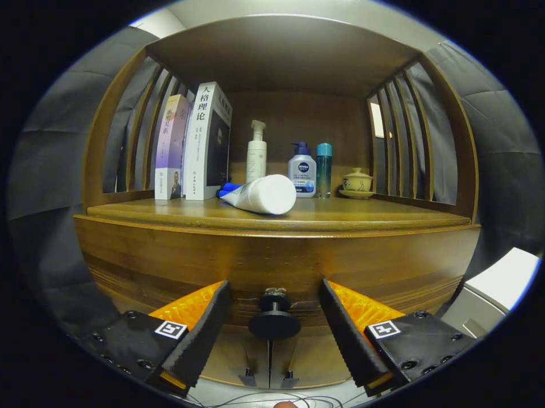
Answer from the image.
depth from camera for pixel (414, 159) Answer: 276 millimeters.
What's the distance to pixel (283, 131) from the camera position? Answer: 471 millimeters.
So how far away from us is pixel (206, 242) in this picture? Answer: 142 millimeters.
